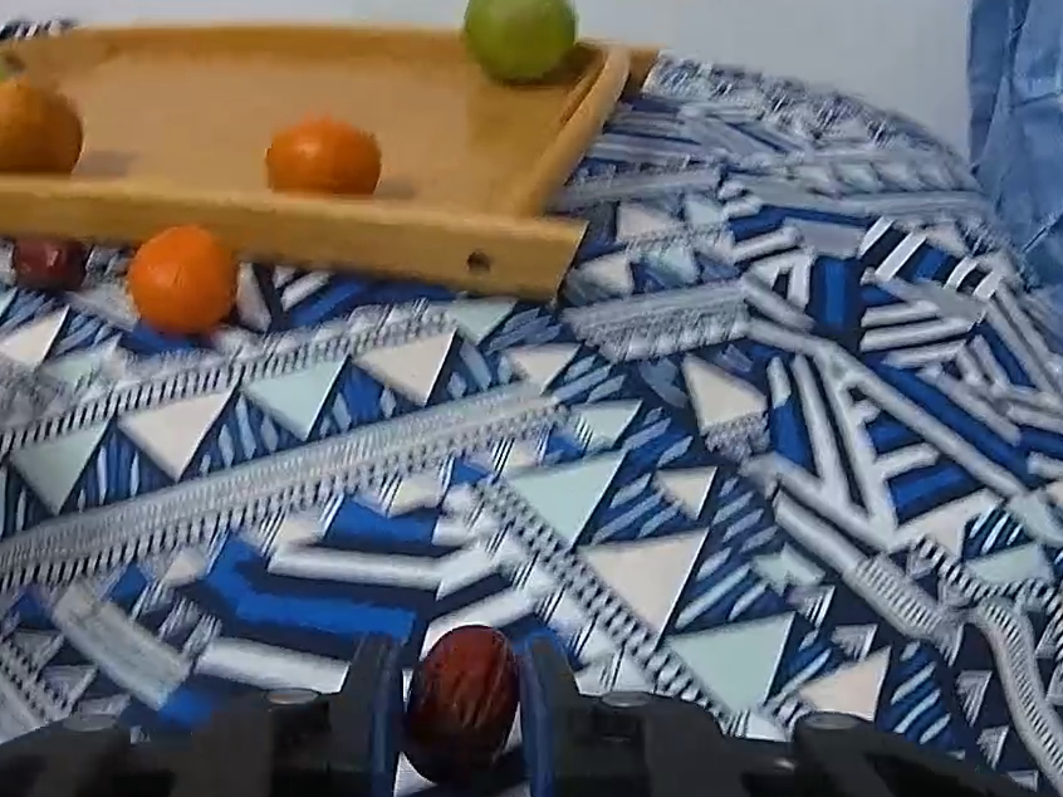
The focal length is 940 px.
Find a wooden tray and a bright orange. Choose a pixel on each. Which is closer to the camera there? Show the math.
Wooden tray: pixel (182, 109), depth: about 44.1 cm
Bright orange: pixel (182, 269), depth: about 27.3 cm
Depths: 27.3 < 44.1
Answer: bright orange
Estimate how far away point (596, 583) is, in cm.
21.4
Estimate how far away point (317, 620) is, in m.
0.21
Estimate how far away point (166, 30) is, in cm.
53.1
